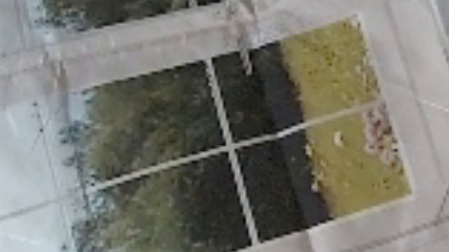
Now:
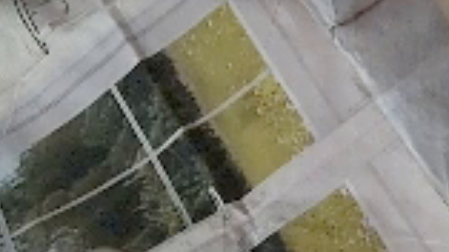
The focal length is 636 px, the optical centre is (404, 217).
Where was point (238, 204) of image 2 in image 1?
[246, 1]
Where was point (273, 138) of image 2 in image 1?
out of view
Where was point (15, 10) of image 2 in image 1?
out of view
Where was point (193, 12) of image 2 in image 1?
out of view
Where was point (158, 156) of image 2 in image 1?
out of view
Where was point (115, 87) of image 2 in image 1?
out of view
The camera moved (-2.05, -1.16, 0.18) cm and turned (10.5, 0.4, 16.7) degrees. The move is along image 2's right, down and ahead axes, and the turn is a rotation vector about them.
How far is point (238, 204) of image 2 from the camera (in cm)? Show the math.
Same point in image 1: (246, 1)
Lens distortion: small, but non-square pixels can throw off triangulation
Estimated depth: about 53.8 cm
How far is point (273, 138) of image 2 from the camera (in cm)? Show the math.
Same point in image 1: out of view, so can't triangulate
Estimated depth: about 55.3 cm
